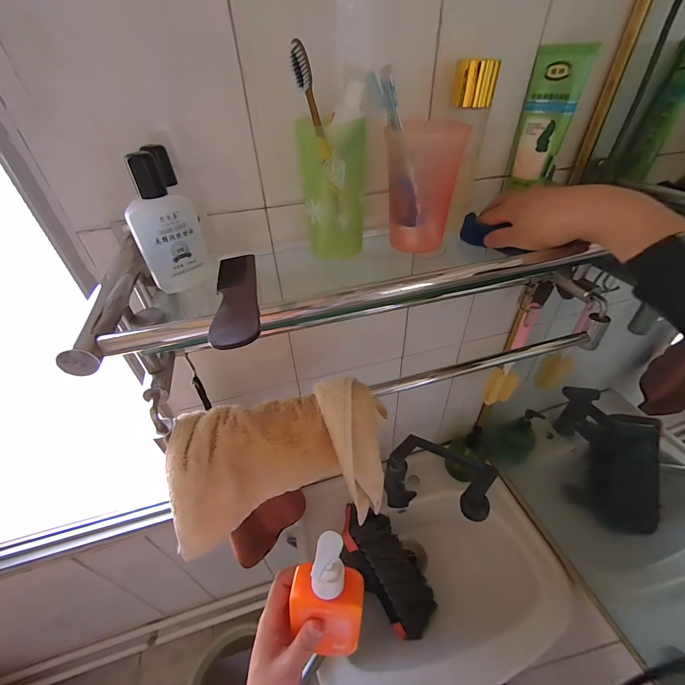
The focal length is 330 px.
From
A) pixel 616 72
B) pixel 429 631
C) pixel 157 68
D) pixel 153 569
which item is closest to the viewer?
pixel 157 68

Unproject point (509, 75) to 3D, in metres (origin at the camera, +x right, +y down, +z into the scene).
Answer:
(0.199, -0.317, 0.387)

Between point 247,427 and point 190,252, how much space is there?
185mm

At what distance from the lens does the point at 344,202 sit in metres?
0.341

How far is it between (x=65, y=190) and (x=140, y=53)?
0.506ft

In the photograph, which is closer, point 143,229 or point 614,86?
point 143,229

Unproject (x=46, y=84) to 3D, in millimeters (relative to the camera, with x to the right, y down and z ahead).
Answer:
(-254, -221, 279)

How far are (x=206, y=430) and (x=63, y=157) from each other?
0.290 meters

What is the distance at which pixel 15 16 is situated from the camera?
253 mm

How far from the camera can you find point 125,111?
1.076 feet

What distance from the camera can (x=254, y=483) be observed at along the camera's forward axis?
39.6 centimetres

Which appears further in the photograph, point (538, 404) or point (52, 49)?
point (538, 404)

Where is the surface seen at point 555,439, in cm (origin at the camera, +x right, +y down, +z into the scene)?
(59.2, 27.0, 90.6)

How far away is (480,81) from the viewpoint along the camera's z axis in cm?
32.1

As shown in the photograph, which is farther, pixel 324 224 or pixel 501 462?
pixel 501 462

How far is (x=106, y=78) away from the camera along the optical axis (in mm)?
309

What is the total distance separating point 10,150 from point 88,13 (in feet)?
0.456

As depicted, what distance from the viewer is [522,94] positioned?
1.275ft

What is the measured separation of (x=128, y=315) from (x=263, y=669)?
352 millimetres

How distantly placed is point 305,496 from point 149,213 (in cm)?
62.4

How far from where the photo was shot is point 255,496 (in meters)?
0.410

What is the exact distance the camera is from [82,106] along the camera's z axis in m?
0.302

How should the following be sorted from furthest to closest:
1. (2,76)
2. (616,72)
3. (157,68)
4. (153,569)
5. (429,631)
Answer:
(153,569) > (429,631) > (616,72) > (157,68) > (2,76)
